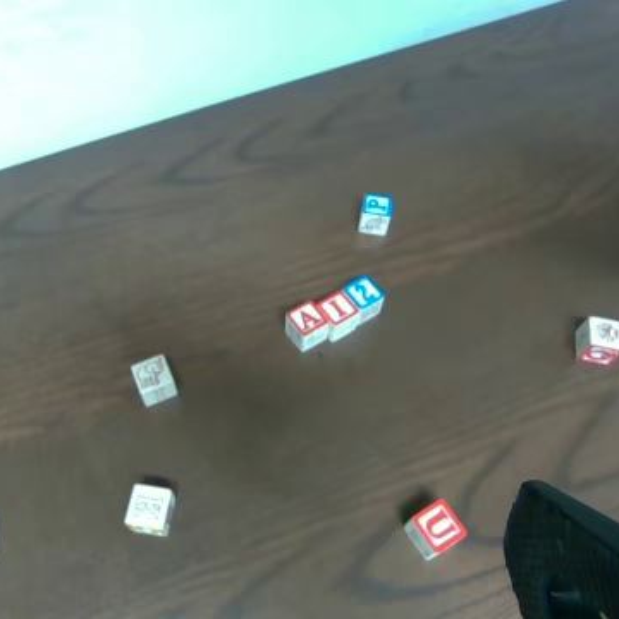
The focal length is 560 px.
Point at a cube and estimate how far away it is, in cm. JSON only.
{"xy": [150, 497], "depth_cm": 42.8}
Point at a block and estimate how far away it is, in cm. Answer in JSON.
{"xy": [602, 336], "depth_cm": 49.4}
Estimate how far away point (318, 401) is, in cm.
50.0
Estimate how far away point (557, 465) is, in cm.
46.3
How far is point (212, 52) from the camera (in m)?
0.69
